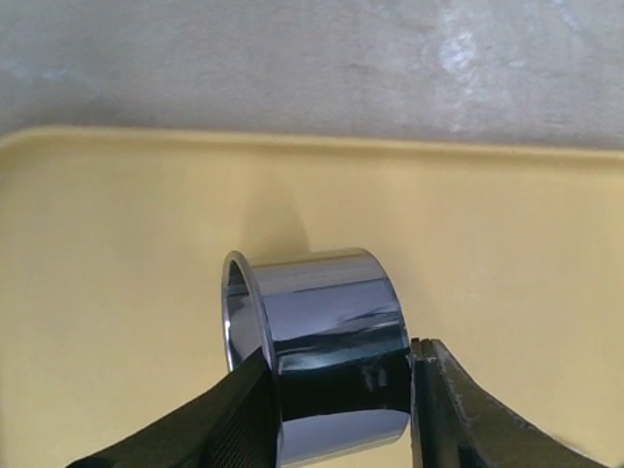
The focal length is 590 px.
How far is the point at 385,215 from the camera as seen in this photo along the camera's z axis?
0.644ft

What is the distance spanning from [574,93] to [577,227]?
48 millimetres

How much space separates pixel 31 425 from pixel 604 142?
217mm

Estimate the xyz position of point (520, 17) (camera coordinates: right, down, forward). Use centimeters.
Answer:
(7.0, -7.3, 19.3)

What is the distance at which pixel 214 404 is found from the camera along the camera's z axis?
0.11m

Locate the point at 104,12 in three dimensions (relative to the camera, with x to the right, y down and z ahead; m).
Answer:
(-0.060, -0.065, 0.182)

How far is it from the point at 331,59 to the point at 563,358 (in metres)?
0.14

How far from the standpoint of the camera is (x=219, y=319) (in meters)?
0.20

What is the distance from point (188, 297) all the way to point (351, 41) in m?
0.10

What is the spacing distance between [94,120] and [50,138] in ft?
0.04

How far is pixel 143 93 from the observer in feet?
0.61

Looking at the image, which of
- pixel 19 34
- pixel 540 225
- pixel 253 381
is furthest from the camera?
pixel 540 225

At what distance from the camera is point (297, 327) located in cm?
13.2

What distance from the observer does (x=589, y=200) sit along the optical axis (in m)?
0.20

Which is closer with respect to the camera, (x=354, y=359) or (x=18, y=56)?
(x=354, y=359)

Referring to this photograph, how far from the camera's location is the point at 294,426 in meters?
0.13

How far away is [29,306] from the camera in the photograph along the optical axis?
189 millimetres

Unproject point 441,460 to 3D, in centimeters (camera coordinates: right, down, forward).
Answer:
(2.6, 4.6, 11.4)

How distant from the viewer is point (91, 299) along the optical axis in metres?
0.19

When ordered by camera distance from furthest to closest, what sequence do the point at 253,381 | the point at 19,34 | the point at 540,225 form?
the point at 540,225 → the point at 19,34 → the point at 253,381

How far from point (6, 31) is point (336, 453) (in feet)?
0.49

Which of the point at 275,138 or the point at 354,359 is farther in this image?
the point at 275,138

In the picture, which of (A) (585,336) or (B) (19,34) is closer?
(B) (19,34)
